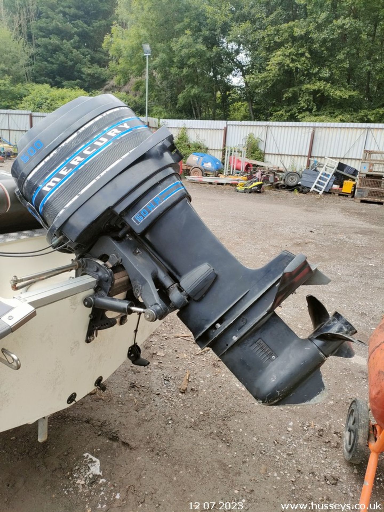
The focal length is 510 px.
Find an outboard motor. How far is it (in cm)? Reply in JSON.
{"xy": [168, 248], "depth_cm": 179.0}
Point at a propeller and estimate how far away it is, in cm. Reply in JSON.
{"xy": [331, 331], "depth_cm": 169.2}
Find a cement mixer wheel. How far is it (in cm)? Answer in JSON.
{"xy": [356, 431], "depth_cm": 212.6}
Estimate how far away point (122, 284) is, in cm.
177.4
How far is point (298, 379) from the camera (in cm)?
168.5
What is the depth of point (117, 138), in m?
1.822
